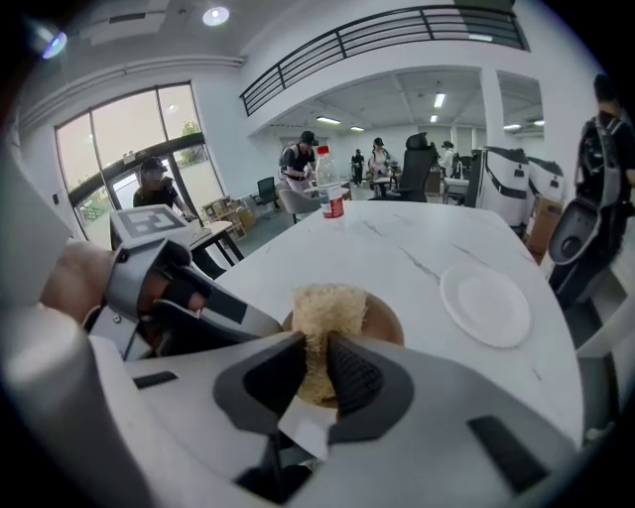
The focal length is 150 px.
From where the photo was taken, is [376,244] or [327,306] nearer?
[327,306]

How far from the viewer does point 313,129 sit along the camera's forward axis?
165.98 inches

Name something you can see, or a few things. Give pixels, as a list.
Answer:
- white plate (486, 304)
- brown bowl (385, 320)

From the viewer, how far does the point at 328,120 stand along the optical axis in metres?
3.47

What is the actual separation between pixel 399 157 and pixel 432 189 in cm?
198.3

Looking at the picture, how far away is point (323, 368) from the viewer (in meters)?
0.10

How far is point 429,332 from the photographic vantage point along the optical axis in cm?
14.6

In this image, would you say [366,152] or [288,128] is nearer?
[288,128]

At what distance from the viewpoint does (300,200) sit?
134.7 centimetres

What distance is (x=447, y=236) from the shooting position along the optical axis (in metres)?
0.29

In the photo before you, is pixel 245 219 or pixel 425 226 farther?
pixel 245 219

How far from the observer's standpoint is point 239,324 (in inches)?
3.84

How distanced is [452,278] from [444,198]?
313.5cm

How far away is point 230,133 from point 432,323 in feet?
16.00

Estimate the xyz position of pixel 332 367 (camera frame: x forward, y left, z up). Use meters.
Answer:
(0.092, -0.009, -0.079)

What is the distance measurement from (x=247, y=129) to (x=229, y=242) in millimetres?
4256

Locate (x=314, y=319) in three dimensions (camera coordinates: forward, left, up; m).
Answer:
(0.100, 0.004, -0.044)

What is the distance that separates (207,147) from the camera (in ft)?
8.74
